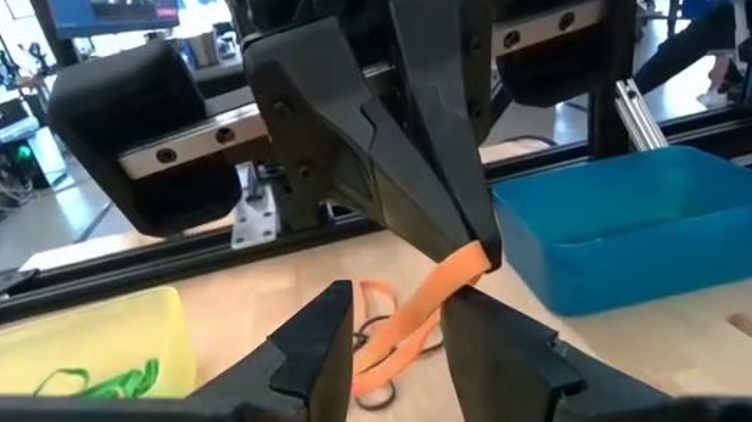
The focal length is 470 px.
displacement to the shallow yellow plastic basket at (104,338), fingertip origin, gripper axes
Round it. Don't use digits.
Twenty-one centimetres left; fifteen centimetres down; twenty-two centimetres forward
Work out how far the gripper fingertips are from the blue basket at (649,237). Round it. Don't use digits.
Twenty-seven centimetres
